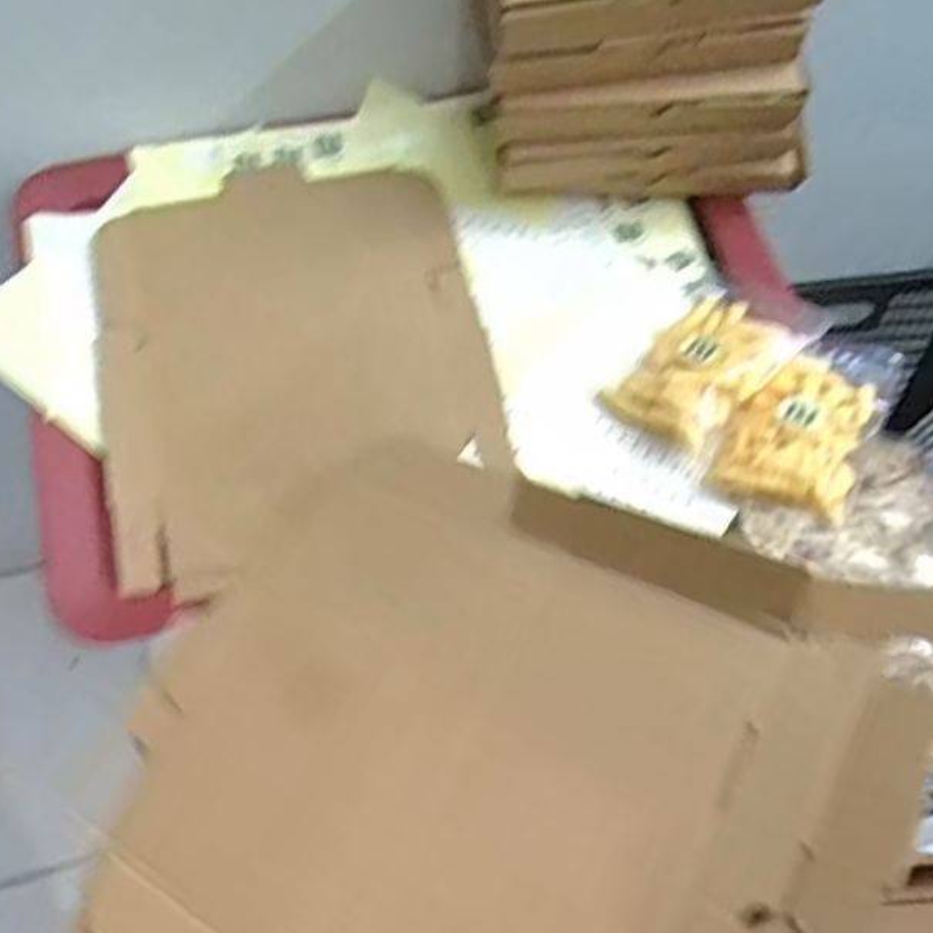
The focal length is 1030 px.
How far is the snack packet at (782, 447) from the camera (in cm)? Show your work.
Edges: (822, 358), (766, 504)
Actual size ≈ 9.8 cm
Size in pixels = √((822 − 766)² + (504 − 358)²) = 156 px
Depth = focal length × actual size ÷ size in pixels = 1030 × 9.8 ÷ 156 = 64.7 cm
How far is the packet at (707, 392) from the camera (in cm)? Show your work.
Edges: (748, 302), (641, 432)
Actual size ≈ 11.0 cm
Size in pixels = √((748 − 641)² + (432 − 302)²) = 168 px
Depth = focal length × actual size ÷ size in pixels = 1030 × 11.0 ÷ 168 = 67.4 cm
